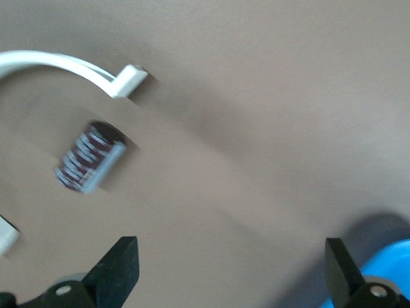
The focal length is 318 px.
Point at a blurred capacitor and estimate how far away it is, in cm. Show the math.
Pixel: (90, 157)
Opposite edges: (68, 188), (113, 127)
Size in pixels = √((113 - 68)² + (188 - 127)²) = 76 px
Actual size ≈ 5.2 cm
Depth = focal length · actual size / size in pixels = 318 · 5.2 / 76 = 21.8 cm
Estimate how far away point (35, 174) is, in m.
0.248
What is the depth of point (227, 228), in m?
0.262
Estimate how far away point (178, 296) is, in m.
0.276
